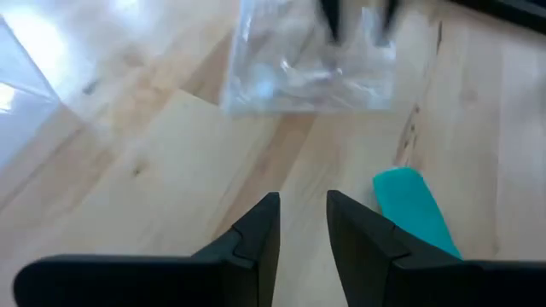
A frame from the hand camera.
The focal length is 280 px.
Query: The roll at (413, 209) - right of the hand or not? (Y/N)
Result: Y
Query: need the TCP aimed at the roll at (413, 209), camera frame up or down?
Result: Down
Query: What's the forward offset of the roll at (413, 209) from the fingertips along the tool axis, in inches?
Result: 3.4 inches
